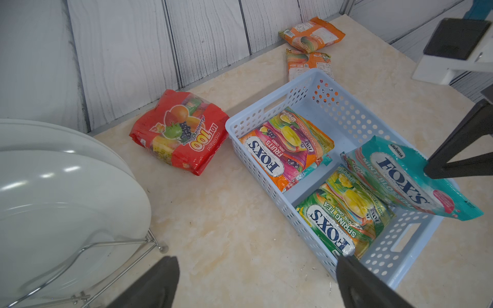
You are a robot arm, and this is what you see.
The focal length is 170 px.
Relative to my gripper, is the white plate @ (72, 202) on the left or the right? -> left
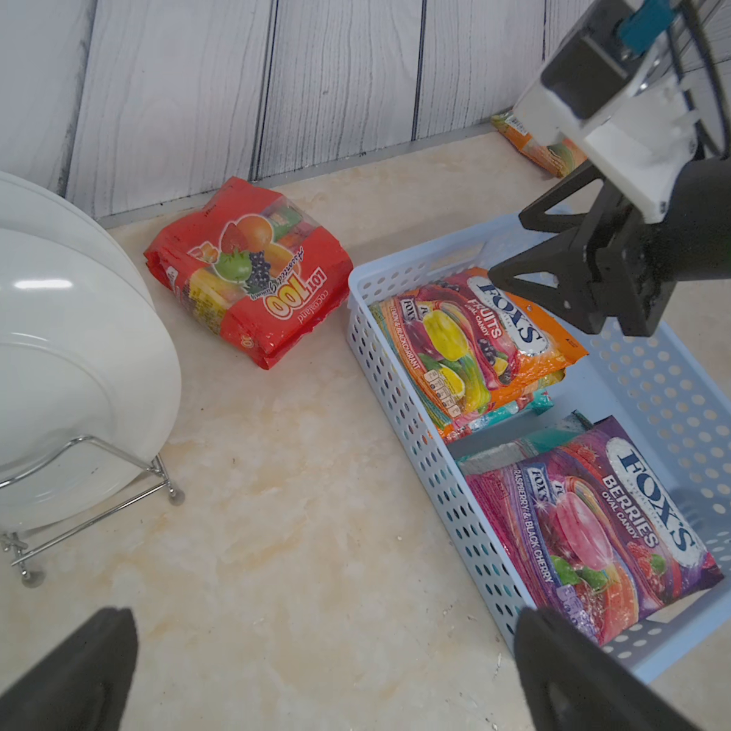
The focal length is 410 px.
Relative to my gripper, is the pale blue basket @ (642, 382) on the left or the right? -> right
